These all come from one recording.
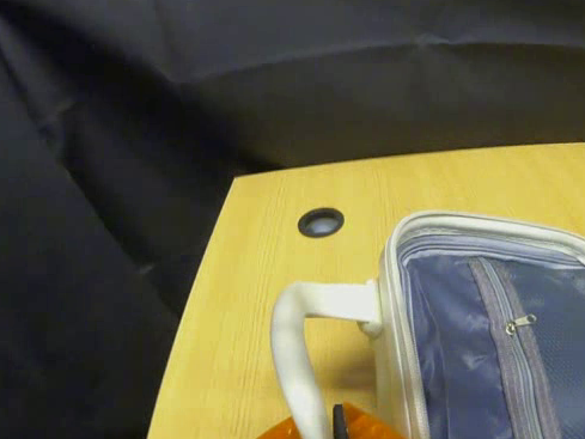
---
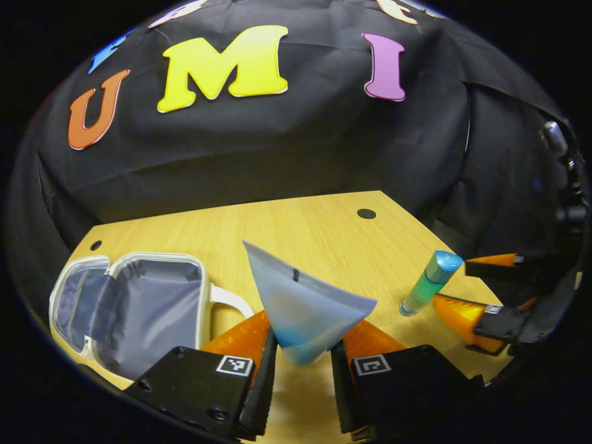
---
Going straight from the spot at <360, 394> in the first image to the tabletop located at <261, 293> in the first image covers 14.4 centimetres.
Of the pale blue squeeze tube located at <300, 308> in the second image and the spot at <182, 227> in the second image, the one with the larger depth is the spot at <182, 227> in the second image.
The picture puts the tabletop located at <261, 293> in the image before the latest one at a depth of 34.3 centimetres.
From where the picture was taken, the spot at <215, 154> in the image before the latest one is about 50.3 centimetres away.
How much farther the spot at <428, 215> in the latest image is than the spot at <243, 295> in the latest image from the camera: 37.7 centimetres.
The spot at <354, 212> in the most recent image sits 48.7 centimetres from the camera.
